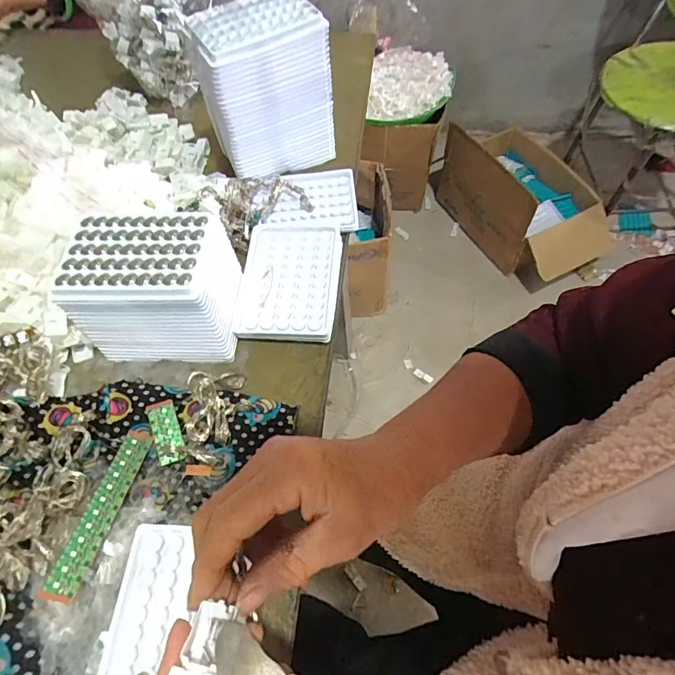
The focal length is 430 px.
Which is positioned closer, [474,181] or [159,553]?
[159,553]

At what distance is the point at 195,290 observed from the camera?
34.8 cm

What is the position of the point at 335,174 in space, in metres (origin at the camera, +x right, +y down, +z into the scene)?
(-0.002, -0.199, 0.526)

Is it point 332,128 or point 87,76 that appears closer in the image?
point 332,128

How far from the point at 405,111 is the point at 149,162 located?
942 mm

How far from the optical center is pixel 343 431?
1086 mm

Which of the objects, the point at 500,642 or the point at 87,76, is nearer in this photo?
the point at 500,642

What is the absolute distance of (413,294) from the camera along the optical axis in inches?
50.88

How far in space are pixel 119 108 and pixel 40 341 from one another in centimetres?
39.9

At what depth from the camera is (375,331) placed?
1228 mm

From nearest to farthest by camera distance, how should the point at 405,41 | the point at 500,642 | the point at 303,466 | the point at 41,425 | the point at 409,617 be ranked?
the point at 303,466
the point at 500,642
the point at 41,425
the point at 409,617
the point at 405,41

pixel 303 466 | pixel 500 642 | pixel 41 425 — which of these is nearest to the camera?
pixel 303 466

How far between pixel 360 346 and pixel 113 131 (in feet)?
2.57

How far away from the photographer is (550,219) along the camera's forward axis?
120.0 cm

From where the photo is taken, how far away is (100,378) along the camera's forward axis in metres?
0.42

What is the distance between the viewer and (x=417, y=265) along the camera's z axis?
1369mm

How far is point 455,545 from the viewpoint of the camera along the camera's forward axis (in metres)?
0.42

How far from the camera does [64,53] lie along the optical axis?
2.373ft

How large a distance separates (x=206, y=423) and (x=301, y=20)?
412 mm

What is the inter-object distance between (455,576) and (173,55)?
2.349 ft

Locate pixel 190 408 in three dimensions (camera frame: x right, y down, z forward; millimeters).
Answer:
(-133, 65, 391)

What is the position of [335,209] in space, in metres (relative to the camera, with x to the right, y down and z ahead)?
(-0.002, -0.150, 0.506)

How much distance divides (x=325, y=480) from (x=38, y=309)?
0.36 m
